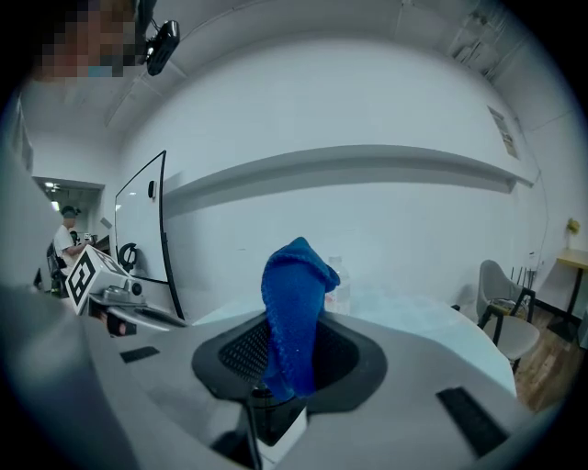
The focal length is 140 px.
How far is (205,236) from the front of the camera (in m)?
0.951

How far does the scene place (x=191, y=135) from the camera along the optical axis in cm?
75.2

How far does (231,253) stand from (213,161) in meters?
0.622

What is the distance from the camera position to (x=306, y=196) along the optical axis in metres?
0.796

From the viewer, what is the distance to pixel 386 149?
0.590 metres

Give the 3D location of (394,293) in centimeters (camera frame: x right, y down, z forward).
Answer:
(45.9, 24.7, 52.9)

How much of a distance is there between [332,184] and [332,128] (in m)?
0.302

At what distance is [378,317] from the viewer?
401mm

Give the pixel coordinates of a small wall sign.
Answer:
(503, 135)

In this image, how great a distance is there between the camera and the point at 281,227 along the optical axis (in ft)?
2.754

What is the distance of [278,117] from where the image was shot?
25.14 inches

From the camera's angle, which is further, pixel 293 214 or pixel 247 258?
pixel 247 258

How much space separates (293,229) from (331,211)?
24.4 centimetres

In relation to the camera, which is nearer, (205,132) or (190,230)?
(205,132)

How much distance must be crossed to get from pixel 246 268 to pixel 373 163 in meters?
1.050

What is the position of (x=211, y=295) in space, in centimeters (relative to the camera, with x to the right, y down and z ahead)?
(-66.5, 45.3, 98.3)

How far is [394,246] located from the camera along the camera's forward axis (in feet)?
2.351

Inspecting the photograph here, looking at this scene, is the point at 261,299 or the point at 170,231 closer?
the point at 261,299
